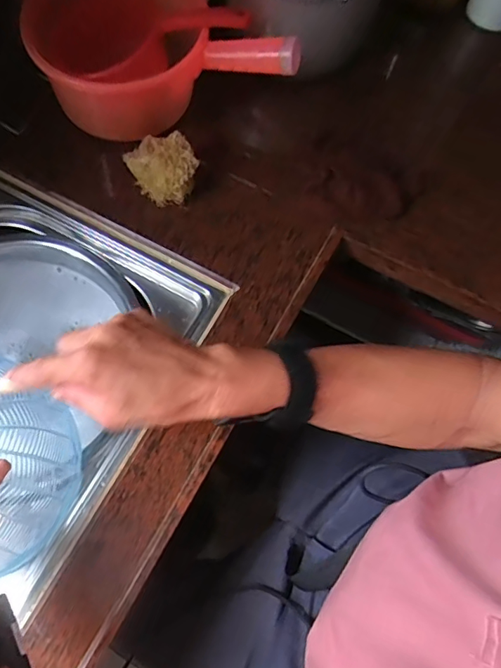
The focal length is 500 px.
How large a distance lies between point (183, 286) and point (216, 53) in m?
0.273

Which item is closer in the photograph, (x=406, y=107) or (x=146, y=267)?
(x=146, y=267)

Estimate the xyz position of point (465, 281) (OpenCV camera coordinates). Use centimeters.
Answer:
(24.6, -6.0, 61.0)

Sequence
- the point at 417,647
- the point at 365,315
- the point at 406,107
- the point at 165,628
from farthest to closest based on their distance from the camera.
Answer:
the point at 365,315 > the point at 406,107 > the point at 165,628 > the point at 417,647

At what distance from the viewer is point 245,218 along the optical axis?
2.040 feet

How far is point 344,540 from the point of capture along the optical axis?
54.6cm

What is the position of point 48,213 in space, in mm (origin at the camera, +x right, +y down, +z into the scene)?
(-263, -155, 625)

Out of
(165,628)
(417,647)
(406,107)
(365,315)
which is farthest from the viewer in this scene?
(365,315)

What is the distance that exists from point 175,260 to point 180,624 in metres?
0.446

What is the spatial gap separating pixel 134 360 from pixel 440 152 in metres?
0.586

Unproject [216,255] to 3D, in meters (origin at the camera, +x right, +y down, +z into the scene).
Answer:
(-0.044, -0.095, 0.604)

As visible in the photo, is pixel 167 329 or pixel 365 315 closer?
pixel 167 329

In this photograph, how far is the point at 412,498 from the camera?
0.435 meters

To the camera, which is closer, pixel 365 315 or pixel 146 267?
pixel 146 267

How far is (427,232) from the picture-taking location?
630 millimetres

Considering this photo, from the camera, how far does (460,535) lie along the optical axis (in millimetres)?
362

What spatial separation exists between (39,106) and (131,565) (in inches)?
22.56

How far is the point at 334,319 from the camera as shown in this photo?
0.993 meters

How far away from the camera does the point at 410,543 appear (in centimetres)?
38.4

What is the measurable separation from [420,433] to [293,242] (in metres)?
0.288

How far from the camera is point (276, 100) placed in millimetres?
750

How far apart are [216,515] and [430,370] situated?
32.13 inches

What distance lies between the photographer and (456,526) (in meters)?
0.375
